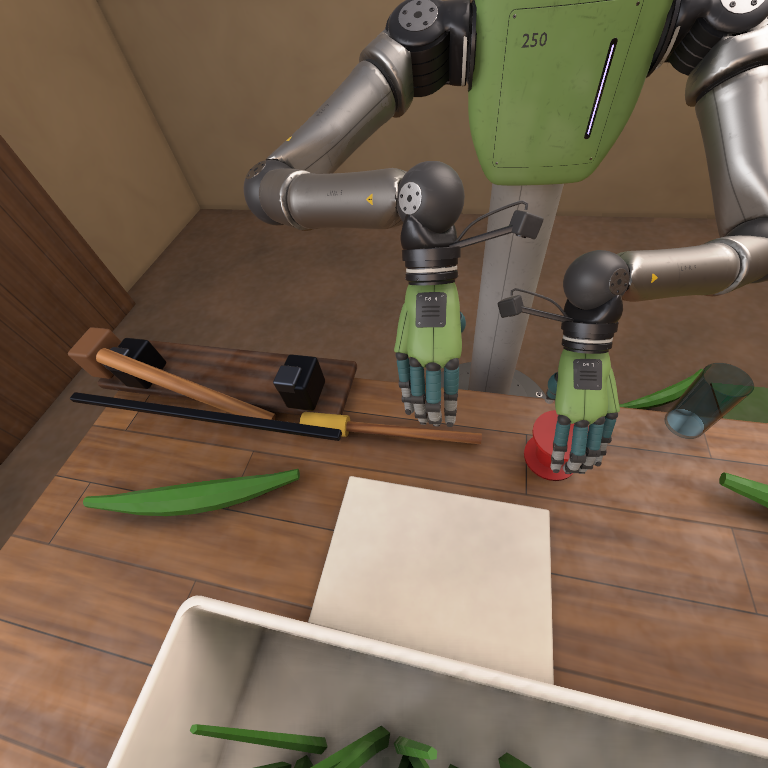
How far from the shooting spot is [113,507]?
0.754 meters

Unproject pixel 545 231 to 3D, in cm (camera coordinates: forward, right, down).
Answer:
(88.7, 36.6, -34.6)

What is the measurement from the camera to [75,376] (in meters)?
2.038

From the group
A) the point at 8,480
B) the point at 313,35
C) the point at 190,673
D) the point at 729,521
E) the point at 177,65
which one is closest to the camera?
the point at 190,673

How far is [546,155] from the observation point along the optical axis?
2.304ft

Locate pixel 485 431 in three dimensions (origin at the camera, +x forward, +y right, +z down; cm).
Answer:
(82.1, 21.3, 10.0)

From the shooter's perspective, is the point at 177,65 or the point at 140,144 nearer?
the point at 177,65

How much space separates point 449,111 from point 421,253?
2.194 metres

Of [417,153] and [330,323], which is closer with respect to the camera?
[330,323]

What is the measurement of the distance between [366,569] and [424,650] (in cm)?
14.9

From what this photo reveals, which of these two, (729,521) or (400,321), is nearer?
(400,321)

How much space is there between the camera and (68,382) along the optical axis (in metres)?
2.006

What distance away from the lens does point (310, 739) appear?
1.549 ft

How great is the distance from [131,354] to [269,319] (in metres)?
1.276

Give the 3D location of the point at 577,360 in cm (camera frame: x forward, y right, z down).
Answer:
(50.6, 25.0, -3.0)

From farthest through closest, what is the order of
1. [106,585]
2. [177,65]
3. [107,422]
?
[177,65] > [107,422] > [106,585]

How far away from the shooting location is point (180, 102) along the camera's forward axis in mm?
2383

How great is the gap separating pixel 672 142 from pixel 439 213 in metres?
2.420

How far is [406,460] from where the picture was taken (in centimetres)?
80.1

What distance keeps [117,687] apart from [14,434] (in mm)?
1745

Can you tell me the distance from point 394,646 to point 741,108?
84.8 cm

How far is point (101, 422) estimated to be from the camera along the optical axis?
3.090 ft

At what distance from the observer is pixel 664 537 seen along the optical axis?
666mm
